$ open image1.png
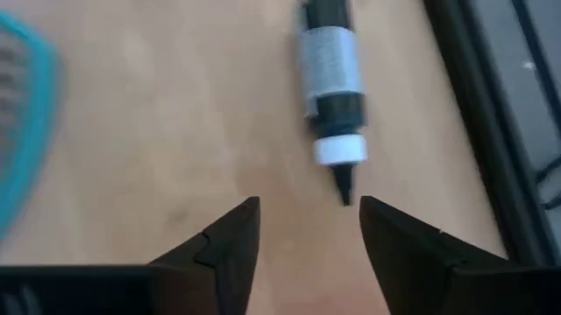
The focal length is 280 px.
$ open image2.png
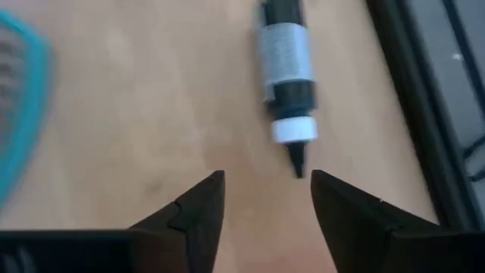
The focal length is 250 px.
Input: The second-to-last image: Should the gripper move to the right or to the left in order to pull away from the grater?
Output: right
